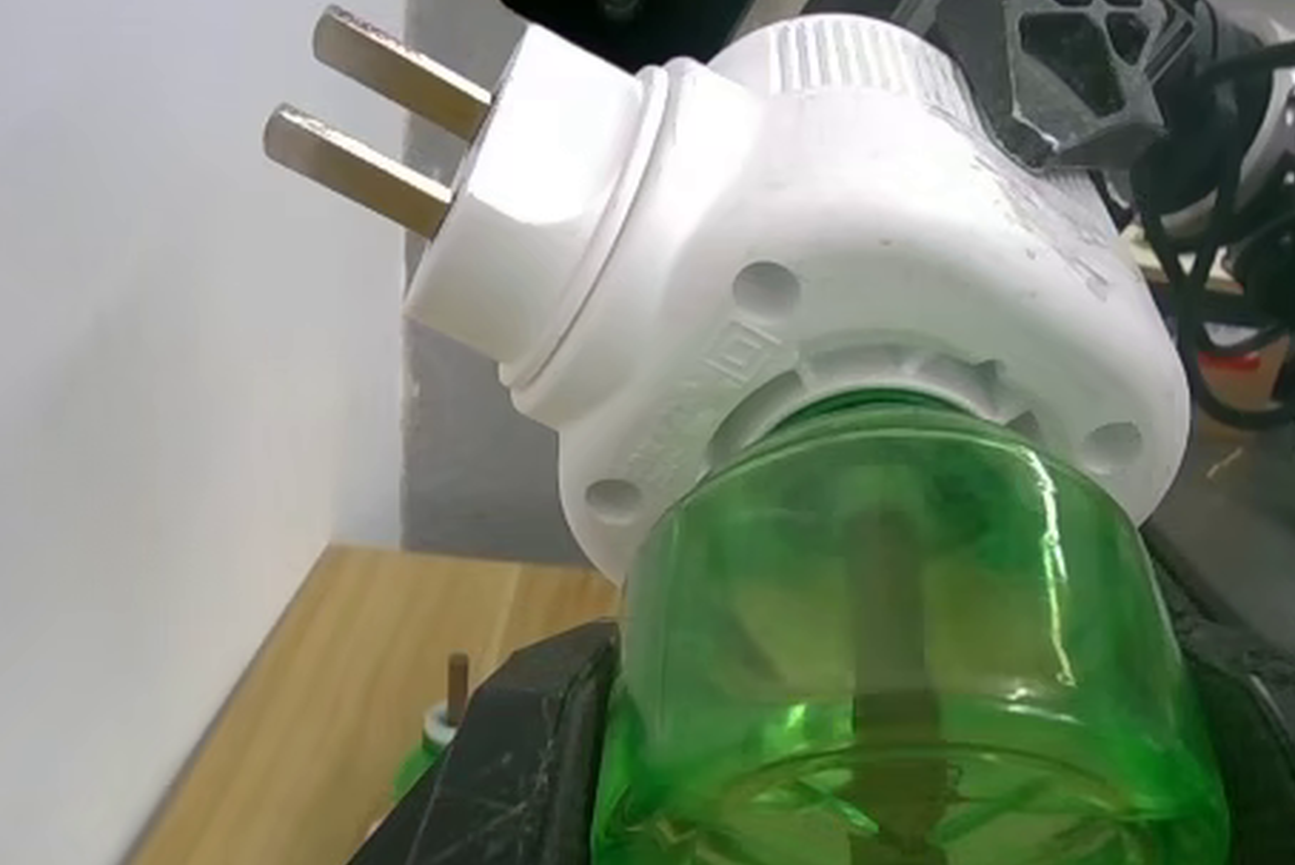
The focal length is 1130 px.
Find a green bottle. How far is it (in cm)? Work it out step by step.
Pixel: (911, 783)
Edge pixels: (623, 675), (1210, 757)
Size in the image = √((1210 - 623)² + (757 - 675)²) = 593 px
Real size ≈ 4.0 cm
Distance from the camera = focal length · real size / size in the image = 1130 · 4.0 / 593 = 7.6 cm
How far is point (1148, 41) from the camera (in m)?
0.124
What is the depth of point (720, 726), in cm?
7.0
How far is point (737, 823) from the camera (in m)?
0.072
